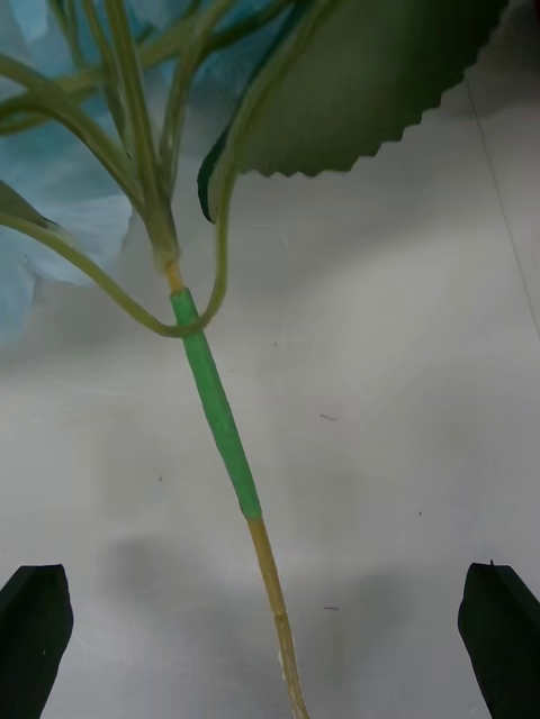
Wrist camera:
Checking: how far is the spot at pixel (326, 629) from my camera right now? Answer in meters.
0.127m
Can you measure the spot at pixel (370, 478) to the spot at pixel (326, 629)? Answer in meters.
0.048m
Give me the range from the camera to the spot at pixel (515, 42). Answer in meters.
0.106m
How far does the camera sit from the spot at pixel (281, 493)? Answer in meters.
0.122m
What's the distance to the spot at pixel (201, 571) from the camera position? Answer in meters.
0.125m
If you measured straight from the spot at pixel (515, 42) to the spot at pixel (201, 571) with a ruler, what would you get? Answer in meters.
0.160m
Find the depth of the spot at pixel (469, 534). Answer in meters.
0.123m
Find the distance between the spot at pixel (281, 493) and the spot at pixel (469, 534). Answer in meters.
0.054m
